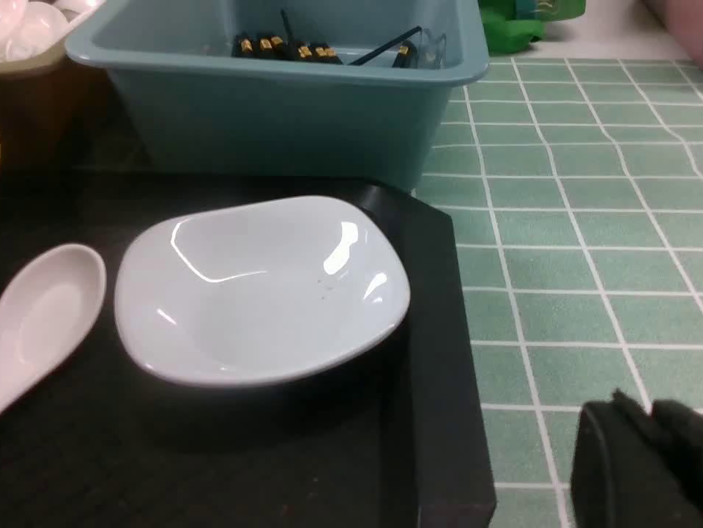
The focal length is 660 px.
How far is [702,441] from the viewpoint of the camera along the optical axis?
0.091 meters

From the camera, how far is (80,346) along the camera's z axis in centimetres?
32.1

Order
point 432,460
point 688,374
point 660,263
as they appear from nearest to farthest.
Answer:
point 432,460 < point 688,374 < point 660,263

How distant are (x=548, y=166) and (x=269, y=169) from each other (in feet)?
0.626

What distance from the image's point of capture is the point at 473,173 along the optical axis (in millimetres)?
451

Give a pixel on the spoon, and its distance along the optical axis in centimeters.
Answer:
(18, 338), 30.9 centimeters

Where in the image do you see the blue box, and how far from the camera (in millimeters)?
[274, 116], 386 millimeters

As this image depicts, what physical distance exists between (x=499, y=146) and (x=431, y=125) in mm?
108

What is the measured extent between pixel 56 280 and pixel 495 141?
1.014ft

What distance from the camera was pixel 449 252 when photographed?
34.5cm

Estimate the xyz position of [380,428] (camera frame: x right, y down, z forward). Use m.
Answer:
(0.012, 0.070, 0.280)

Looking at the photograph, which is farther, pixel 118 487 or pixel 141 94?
pixel 141 94

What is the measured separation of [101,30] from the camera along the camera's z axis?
0.395m

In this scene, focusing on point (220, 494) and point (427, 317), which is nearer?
point (220, 494)

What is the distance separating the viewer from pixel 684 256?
0.373m

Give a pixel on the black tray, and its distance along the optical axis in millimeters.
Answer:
(439, 351), 288 millimeters

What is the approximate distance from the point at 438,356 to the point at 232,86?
191mm

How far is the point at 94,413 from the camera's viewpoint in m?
0.289

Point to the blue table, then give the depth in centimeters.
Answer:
(640, 242), 38.5 centimeters

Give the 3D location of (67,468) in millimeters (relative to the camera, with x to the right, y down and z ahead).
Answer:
(-111, 80, 268)

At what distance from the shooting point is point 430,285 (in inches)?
12.78
